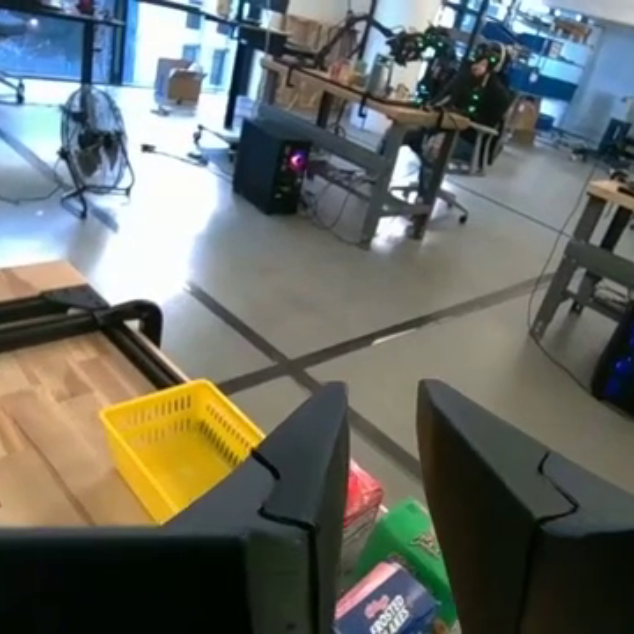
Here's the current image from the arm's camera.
> how far ahead along the gripper direction is the box at pixel (388, 606)
Use centimetres. A rough figure will do.
14 cm
> Give the up/down error between the gripper's forward axis and the box at pixel (388, 606), measured in the wrist camera view. Use centimetres. A rough figure will do.
down by 21 cm
